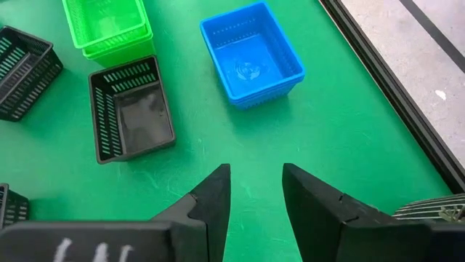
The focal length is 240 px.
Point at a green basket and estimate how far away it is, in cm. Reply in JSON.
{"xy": [109, 22], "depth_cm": 46.4}
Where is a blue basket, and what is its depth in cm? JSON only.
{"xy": [259, 65], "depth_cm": 40.5}
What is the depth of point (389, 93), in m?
0.375
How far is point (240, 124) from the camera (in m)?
0.380
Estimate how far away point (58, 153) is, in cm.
38.3
